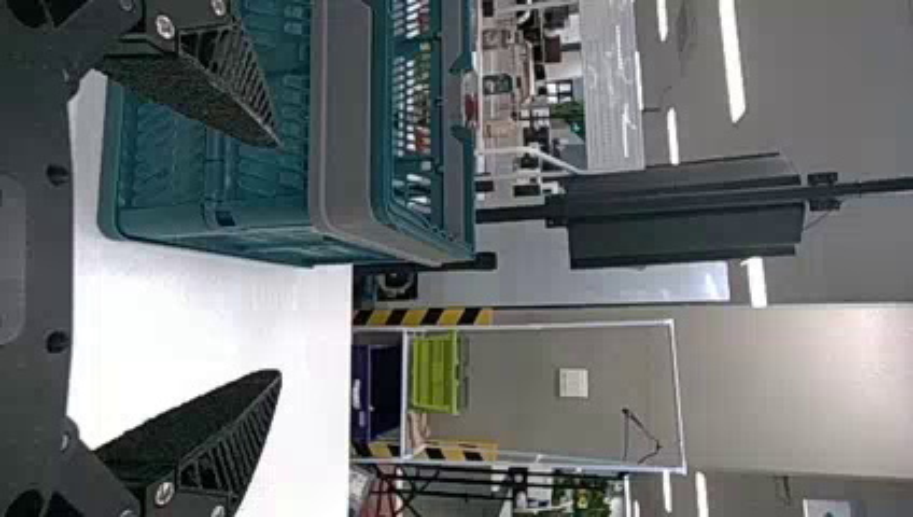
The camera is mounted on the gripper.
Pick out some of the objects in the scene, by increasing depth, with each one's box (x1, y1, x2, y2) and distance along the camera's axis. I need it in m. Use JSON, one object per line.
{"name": "teal plastic crate", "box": [99, 0, 474, 267], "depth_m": 0.369}
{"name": "green plastic crate", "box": [411, 332, 467, 416], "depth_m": 1.980}
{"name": "dark blue plastic crate", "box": [351, 345, 403, 444], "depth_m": 2.052}

